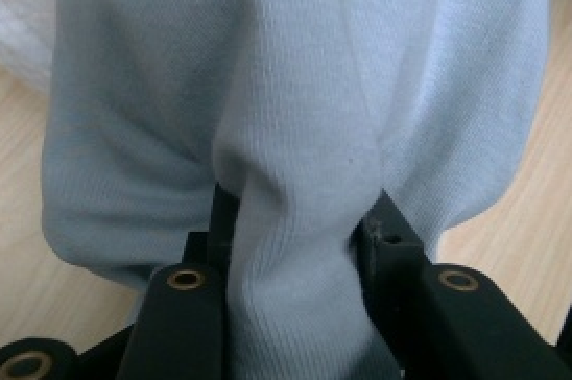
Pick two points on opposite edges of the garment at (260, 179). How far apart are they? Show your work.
Actual size ≈ 12.1 cm
Endpoints: (42, 179), (510, 179)
Apparent size = 510 − 42 = 468 px
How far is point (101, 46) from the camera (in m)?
0.095
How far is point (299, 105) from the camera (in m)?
0.071
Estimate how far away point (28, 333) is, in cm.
18.9
